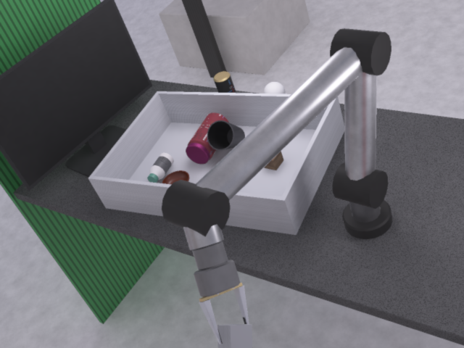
Relative to the camera, the monitor at <70, 96> sits at a depth of 1.90 metres.
Checking the bottle at <160, 167> against the surface at <297, 191>, the farther from the camera turns out to be the bottle at <160, 167>.
The z-distance from the camera to the jar at <200, 141> is 1.79 metres.
distance from the cup at <224, 135> to the jar at <200, 141> is roughly 0.09 metres
Of the surface at <164, 73> and the cup at <224, 135>, the shallower in depth is the cup at <224, 135>.
